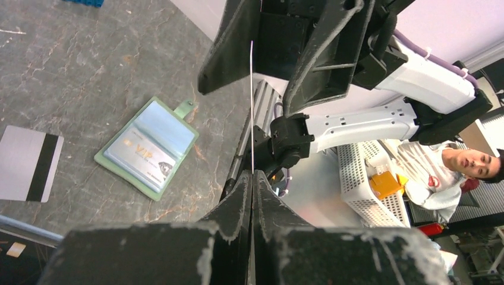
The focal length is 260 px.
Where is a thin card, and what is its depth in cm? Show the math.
Location: (134, 149)
Edge pixels: (117, 138), (169, 172)
Apparent span = √((169 − 117)² + (172 − 138)²) = 62 px
Physical span ≈ 8.8 cm
Distance from the camera = focal length × physical span / apparent span = 260 × 8.8 / 62 = 36.9 cm
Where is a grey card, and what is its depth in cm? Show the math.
Location: (30, 148)
Edge pixels: (19, 200), (34, 130)
Apparent span = √((34 − 19)² + (200 − 130)²) = 72 px
Physical span ≈ 8.3 cm
Distance from the camera = focal length × physical span / apparent span = 260 × 8.3 / 72 = 30.0 cm
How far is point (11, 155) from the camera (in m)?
0.280
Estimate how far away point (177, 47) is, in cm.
55.9
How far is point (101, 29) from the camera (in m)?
0.438
